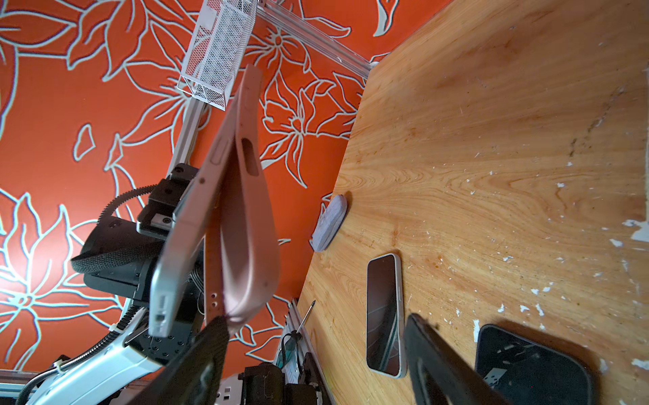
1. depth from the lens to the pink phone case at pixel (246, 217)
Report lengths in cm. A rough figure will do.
8 cm
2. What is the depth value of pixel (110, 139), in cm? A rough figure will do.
56 cm
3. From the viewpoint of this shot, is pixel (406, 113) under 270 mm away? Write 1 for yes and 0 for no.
0
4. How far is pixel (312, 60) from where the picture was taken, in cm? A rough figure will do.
70 cm
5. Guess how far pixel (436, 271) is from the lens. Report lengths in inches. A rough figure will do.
11 in
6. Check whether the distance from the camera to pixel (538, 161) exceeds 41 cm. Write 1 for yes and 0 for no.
0
